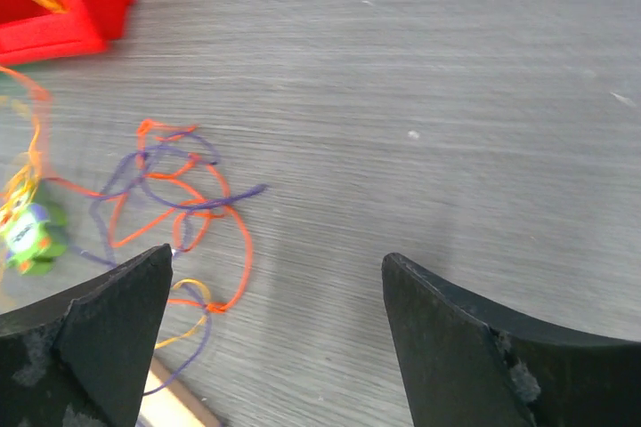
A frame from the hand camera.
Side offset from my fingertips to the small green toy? Left: 194 millimetres.
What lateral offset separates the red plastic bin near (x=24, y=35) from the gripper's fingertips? Left: 195 millimetres.
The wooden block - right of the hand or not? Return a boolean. False
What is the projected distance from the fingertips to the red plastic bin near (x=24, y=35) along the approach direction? 208 millimetres.
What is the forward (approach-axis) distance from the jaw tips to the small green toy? 98 millimetres.
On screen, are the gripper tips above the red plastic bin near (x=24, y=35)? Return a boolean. False.
